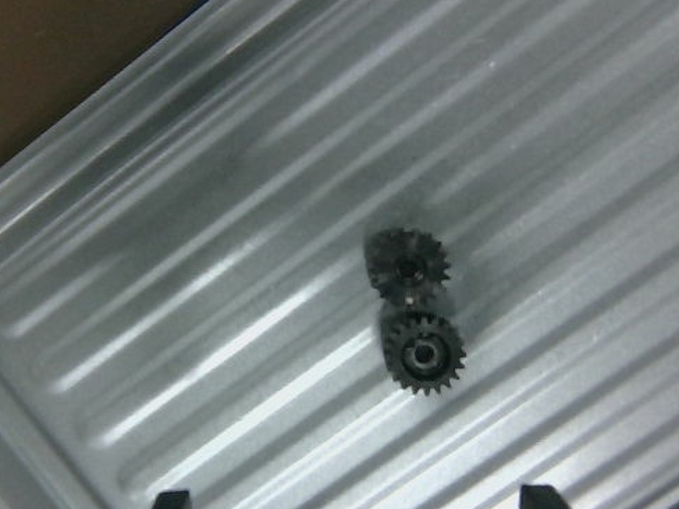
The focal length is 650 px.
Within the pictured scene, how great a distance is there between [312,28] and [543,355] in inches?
4.31

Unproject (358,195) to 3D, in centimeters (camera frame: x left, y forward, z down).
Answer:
(-0.5, 17.8, -1.6)

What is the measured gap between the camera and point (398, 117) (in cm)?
17.7

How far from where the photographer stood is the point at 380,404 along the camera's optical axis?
0.183m

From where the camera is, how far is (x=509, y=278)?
0.593 ft

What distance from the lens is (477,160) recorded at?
0.585ft

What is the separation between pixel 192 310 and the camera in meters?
0.179

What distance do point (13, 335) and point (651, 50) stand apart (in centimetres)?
19.1

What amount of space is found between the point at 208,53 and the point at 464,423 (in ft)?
0.407

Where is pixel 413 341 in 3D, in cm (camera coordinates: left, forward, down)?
(-2.0, 17.3, 2.3)

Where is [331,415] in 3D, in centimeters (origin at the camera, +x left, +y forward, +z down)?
(0.2, 18.2, 4.6)

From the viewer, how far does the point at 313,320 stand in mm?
180

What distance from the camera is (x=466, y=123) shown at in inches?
6.99

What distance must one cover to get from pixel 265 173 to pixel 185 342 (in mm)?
53

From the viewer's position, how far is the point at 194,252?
17.8 cm

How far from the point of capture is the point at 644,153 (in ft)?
0.588

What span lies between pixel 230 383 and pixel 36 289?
0.198 feet

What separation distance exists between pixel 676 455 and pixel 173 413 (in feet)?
0.470
